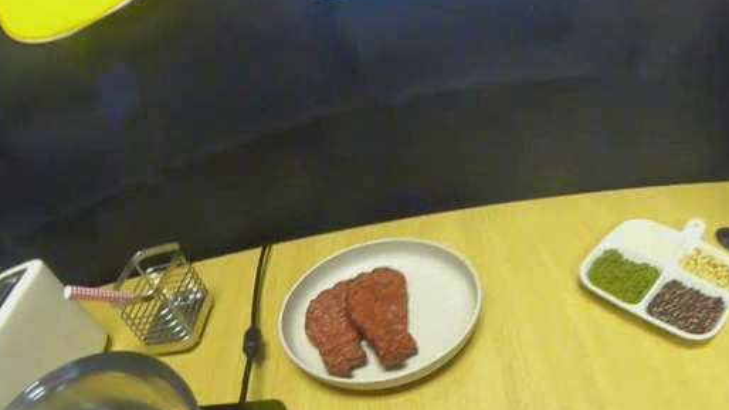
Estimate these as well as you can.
Say the depth of pixel x=2, y=268.
Pixel x=2, y=268 sits about 618 millimeters away.
850 millimeters: is pixel x=170, y=169 farther than that from the camera? Yes or no?
No.
Which is nearer to the camera, would you say: pixel x=599, y=284 or pixel x=294, y=170?
pixel x=599, y=284
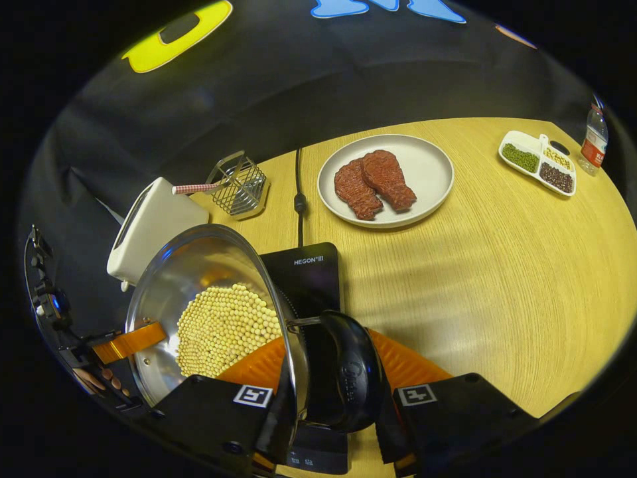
Say the depth of pixel x=257, y=97.
Pixel x=257, y=97 sits about 349 millimeters away.
600 millimeters: is pixel x=425, y=226 farther than that from the camera? Yes or no?
No.
Which is nearer to the camera, would you say: pixel x=196, y=208 or pixel x=507, y=174?
pixel x=507, y=174
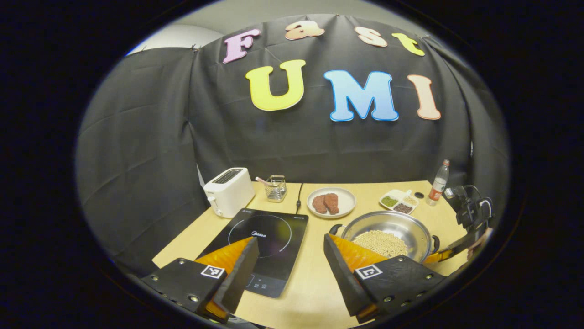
Say the depth of the cooktop @ x=269, y=233.
The cooktop @ x=269, y=233 sits about 430 millimeters away.
160 millimeters: is pixel x=279, y=251 farther than that from the camera? Yes or no?
Yes.
Which is nearer to the camera, would you say: the white toaster @ x=228, y=189 or the pot @ x=401, y=224?
the pot
